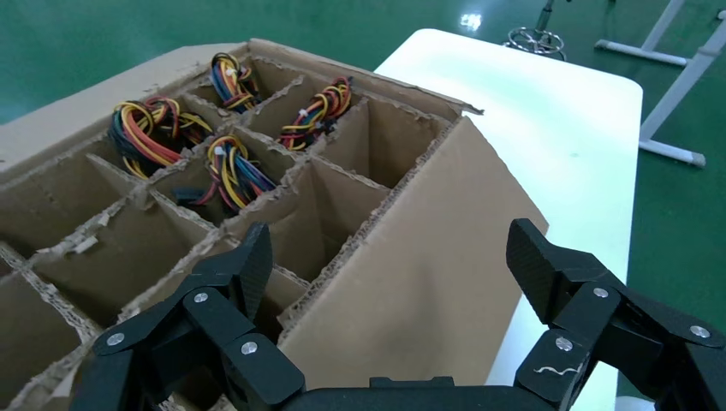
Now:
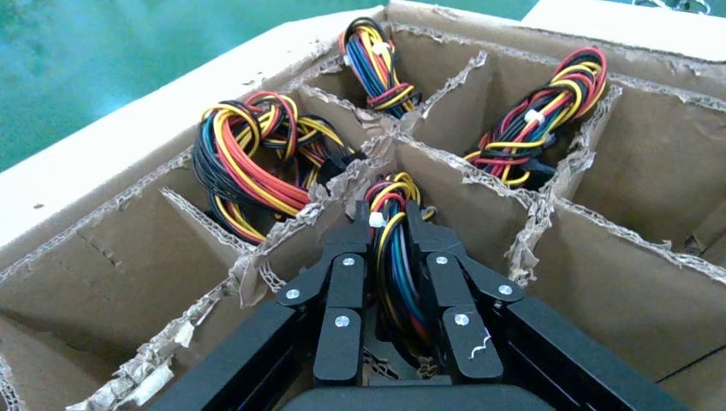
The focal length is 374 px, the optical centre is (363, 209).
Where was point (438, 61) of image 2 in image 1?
[280, 80]
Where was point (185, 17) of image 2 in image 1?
[95, 19]
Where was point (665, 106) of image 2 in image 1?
[390, 110]
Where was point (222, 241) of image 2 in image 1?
[126, 179]
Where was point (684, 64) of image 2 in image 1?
[396, 87]
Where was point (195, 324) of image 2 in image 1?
[110, 215]
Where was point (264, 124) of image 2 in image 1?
[156, 116]
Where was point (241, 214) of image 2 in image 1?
[140, 167]
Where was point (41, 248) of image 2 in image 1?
[5, 185]
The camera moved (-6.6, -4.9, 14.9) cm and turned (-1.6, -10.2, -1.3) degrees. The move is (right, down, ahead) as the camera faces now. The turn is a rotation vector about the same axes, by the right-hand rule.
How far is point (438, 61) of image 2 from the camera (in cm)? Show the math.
Same point in image 1: (280, 80)
Lens distortion: small
Without the rotation = (280, 80) rotated by (1.6, 10.2, 1.3) degrees = (350, 70)
Disparity in x = 350 - 438 = -88 px
Pixels from centre = 350 - 363 = -13 px
Depth = (focal length * move right - pixels from centre * move ahead) / disparity = (374 * (-6.6) - (-13) * 14.9) / (-88) = (-2468.4 - (-193.7)) / (-88) = -2274.7 / (-88) = 25.8 cm
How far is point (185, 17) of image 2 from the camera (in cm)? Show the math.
Same point in image 1: (95, 19)
Lens distortion: small
Without the rotation = (95, 19) rotated by (1.6, 10.2, 1.3) degrees = (186, 21)
Disparity in y = 21 - 17 = 4 px, too small to triangulate
Depth ~ 261.0 cm
